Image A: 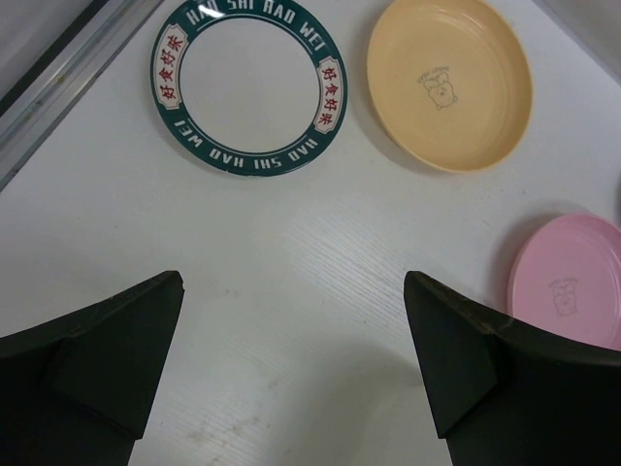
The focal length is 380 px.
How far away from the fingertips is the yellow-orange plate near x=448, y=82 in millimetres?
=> approx. 357 mm
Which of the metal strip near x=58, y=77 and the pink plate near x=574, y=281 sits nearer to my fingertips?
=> the metal strip
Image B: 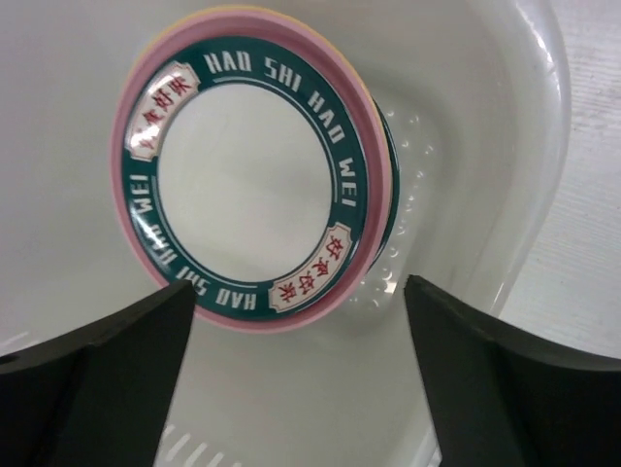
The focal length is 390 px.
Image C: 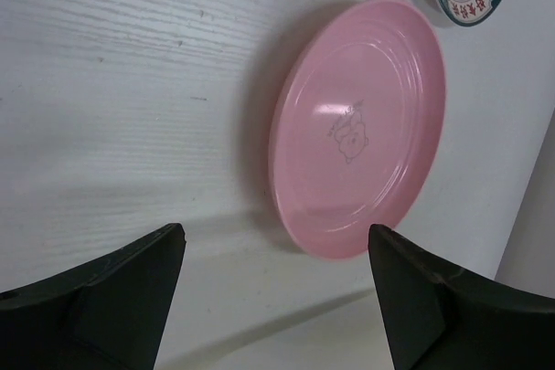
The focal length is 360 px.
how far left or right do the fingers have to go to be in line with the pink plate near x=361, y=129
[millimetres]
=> right 61 mm
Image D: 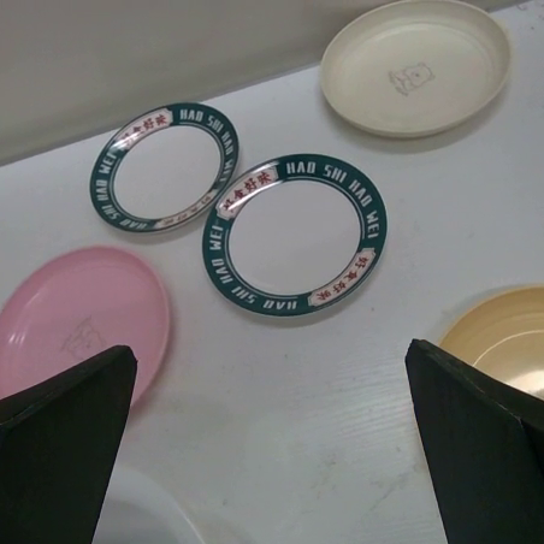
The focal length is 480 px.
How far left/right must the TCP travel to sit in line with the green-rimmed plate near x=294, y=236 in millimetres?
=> right 14 mm
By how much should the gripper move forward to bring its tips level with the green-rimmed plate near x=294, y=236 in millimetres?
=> approx. 260 mm
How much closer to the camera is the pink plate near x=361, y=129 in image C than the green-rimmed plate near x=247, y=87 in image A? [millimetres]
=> 62 mm
